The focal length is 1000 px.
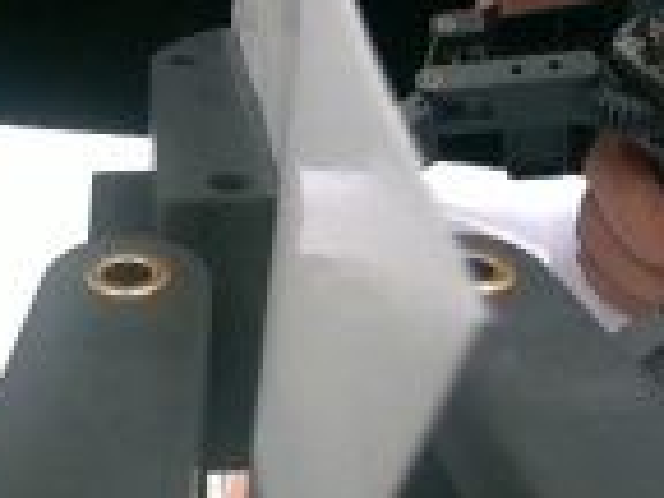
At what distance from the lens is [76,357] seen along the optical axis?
0.067 meters

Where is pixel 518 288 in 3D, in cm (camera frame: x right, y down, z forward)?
(1.4, 0.3, 8.0)

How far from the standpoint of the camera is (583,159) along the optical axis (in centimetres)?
33.3

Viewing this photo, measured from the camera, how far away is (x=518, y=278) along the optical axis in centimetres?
8.1

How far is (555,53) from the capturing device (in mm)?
297

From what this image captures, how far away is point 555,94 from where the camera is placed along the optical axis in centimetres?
28.9

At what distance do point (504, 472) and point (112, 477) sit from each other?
0.076 ft

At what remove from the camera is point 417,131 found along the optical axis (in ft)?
0.948

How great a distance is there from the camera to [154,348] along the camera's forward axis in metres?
0.069

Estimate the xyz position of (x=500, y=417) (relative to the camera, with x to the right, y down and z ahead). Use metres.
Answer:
(0.010, 0.010, 0.066)

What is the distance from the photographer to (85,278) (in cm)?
7.5

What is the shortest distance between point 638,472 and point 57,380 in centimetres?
3.5

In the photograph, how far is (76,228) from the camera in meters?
0.361

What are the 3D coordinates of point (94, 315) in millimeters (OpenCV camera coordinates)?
(-17, 5, 71)
